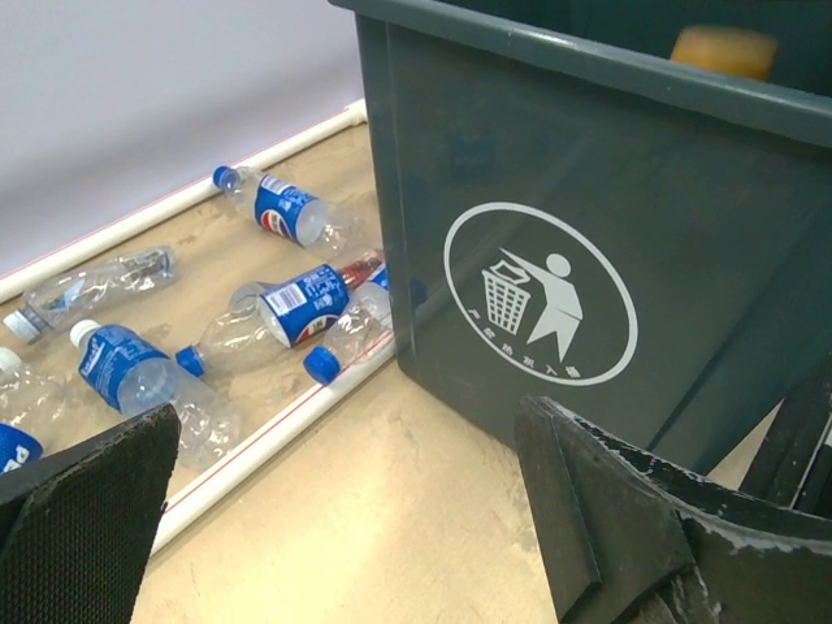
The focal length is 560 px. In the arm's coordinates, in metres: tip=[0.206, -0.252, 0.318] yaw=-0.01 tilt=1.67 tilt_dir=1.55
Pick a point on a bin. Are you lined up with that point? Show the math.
Bin: at (654, 215)
Going straight down, the gripper lands: below the picture
Gap right in the picture: about 0.128 m
Gap up in the picture: about 0.121 m
Picture right, in the arm's axes = (cos(yaw), sin(yaw)) = (cos(-0.01), sin(-0.01)) = (1.000, -0.010)
Picture up, in the arm's axes = (-sin(yaw), cos(yaw)) = (0.010, 1.000)
Move = gap right * picture right + gap up * picture up = 0.128 * (1.000, -0.010) + 0.121 * (0.010, 1.000) = (0.129, 0.120) m
Goal = tip + move = (0.206, -0.252) + (0.129, 0.120) = (0.335, -0.132) m
Distance to move = sqrt(0.129^2 + 0.120^2) = 0.176 m
Lined up (within 0.02 m)? 0.176 >= 0.02, so no
